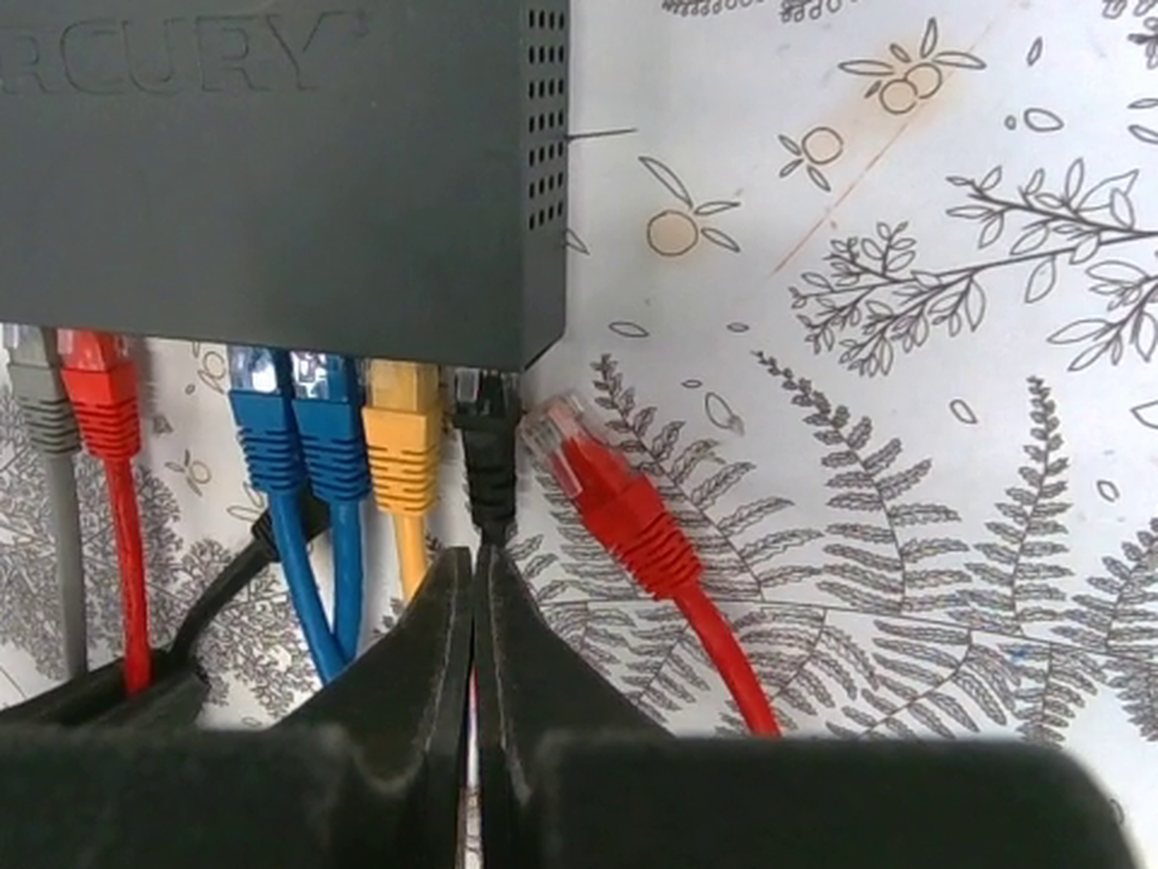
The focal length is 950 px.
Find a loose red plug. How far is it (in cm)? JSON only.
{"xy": [617, 492], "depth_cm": 17.4}
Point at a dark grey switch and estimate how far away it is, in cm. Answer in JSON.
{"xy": [196, 90], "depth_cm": 15.6}
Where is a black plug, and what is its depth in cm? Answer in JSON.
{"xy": [485, 451], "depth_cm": 17.8}
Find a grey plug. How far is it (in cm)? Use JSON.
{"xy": [34, 391], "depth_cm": 20.7}
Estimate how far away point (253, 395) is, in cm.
18.6
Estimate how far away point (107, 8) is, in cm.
15.6
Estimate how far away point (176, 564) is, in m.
0.237
